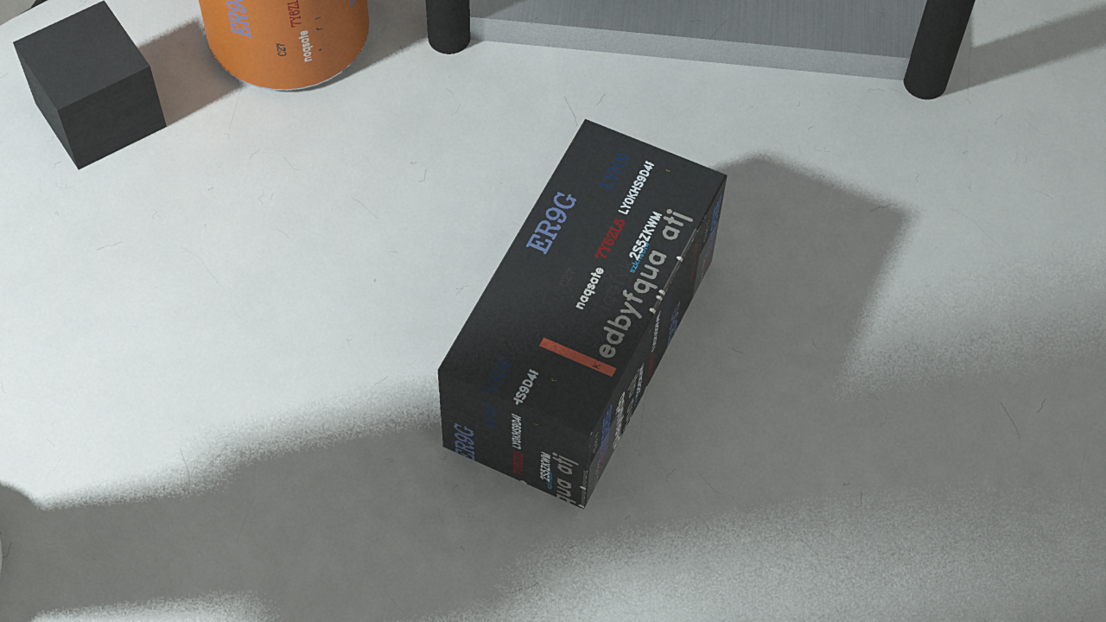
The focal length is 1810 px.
Question: Work out how far the spot at pixel (575,24) is from the camera's viewpoint.
(A) 121.7 cm
(B) 81.6 cm
Answer: (B) 81.6 cm

Question: Which of the box @ (580,313) and the spot at pixel (463,15) is the camera farther from?
(A) the spot at pixel (463,15)
(B) the box @ (580,313)
Answer: (A) the spot at pixel (463,15)

Question: So how far away from us is the cube @ (91,84) in this picture?
(A) 75.9 cm
(B) 204.2 cm
(C) 334.9 cm
(D) 124.5 cm
Answer: (A) 75.9 cm

Question: What's the camera's distance to the spot at pixel (611,189)?
(A) 28.7 cm
(B) 45.1 cm
(C) 18.2 cm
(D) 71.0 cm
Answer: (D) 71.0 cm

